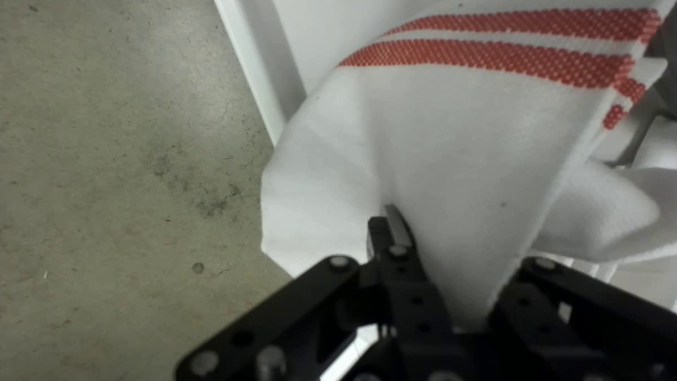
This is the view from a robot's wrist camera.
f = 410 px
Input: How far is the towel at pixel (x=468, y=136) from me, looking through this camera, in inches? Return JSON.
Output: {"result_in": 5.2}
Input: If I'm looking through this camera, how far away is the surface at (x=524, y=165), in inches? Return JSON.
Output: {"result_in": 4.6}
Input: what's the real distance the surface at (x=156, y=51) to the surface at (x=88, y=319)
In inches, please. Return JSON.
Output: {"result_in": 32.8}
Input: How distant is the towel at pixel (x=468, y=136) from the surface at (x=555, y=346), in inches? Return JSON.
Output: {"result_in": 2.7}
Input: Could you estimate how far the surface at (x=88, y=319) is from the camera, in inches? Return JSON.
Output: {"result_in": 48.3}
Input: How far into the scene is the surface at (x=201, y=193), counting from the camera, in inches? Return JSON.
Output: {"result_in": 42.4}
